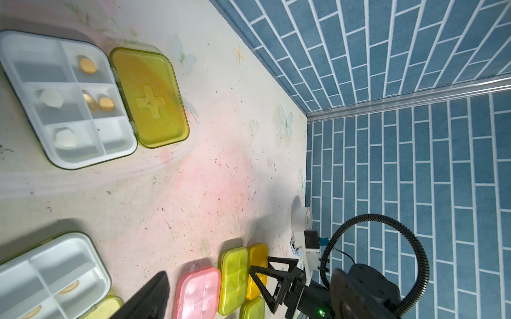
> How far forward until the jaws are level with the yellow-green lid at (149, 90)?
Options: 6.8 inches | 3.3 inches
6.8 inches
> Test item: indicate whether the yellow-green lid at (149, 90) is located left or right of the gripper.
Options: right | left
left
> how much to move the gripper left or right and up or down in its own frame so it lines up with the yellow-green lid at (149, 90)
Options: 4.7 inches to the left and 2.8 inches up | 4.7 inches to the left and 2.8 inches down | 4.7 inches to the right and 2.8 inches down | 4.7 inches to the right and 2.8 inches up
4.7 inches to the left and 2.8 inches up
